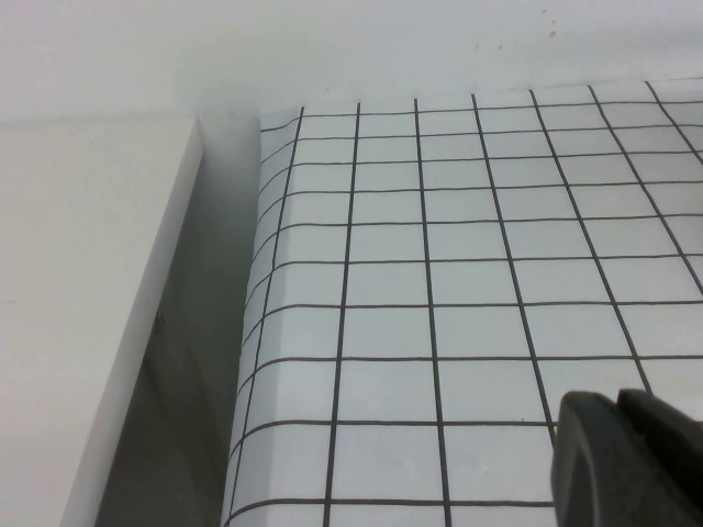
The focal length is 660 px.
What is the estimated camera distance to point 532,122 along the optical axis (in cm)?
54.4

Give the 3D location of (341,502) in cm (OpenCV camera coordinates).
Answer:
(-0.3, 9.8, 28.4)

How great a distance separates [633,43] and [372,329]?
379mm

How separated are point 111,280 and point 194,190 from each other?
239 mm

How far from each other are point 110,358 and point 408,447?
0.170 meters

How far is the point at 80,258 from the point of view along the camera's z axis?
437 mm

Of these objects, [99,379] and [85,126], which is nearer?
[99,379]

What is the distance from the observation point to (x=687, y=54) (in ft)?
1.886

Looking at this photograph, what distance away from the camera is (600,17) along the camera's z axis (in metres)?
0.552

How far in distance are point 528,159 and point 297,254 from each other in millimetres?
197

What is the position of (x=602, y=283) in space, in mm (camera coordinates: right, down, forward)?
(146, 7, 383)

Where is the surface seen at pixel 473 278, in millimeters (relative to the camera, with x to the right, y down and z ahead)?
(75, 4, 395)

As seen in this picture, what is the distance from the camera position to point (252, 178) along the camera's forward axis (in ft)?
2.090

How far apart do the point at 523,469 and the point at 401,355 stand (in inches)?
3.40

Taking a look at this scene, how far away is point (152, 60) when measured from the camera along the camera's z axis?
1.849ft

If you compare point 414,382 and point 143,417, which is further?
point 143,417

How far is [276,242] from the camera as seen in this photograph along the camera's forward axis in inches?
17.49

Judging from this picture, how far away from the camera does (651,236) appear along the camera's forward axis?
415 millimetres

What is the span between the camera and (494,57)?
571 millimetres

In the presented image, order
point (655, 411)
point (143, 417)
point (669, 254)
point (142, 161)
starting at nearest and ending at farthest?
point (655, 411), point (669, 254), point (142, 161), point (143, 417)

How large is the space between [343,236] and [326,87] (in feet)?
0.663

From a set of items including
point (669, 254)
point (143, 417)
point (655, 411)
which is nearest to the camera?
point (655, 411)

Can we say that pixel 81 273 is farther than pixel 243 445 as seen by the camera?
Yes
